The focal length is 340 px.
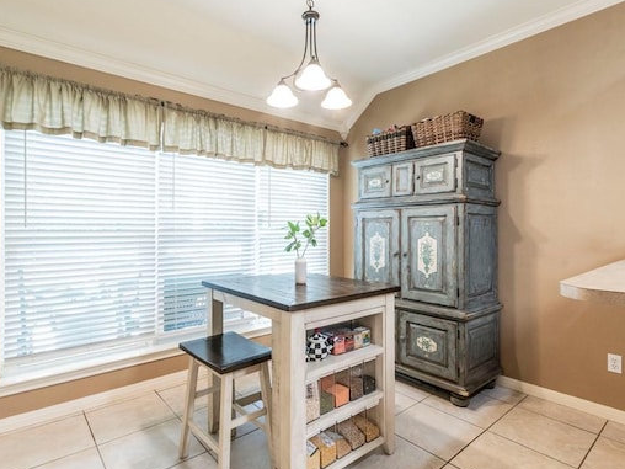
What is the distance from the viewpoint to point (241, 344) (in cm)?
196

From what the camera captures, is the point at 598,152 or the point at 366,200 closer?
the point at 598,152

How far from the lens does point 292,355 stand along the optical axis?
1.55 meters

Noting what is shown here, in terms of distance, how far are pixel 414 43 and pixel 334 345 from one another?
2.55 metres

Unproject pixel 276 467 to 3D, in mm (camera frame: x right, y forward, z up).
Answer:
(-186, 1804, -1193)

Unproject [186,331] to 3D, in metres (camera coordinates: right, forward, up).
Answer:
(-1.09, 2.99, -0.83)

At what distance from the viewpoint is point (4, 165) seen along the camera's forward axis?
7.24ft

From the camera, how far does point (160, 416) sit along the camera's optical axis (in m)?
2.39

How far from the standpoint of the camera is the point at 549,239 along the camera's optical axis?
257 cm

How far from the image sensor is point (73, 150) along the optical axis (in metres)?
2.43

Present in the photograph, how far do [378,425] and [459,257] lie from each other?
1243 mm

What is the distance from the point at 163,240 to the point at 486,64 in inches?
121

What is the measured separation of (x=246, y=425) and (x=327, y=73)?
3070 millimetres

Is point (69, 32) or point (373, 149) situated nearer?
point (69, 32)

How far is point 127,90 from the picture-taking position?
2.63m

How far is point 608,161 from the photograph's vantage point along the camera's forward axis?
2.30 m

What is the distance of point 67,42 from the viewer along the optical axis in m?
2.33

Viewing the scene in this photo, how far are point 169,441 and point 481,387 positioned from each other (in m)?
2.18

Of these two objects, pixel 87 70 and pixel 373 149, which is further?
pixel 373 149

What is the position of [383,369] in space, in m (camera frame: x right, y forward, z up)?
(0.40, 1.97, -0.76)

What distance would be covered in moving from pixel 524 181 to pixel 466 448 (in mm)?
1931
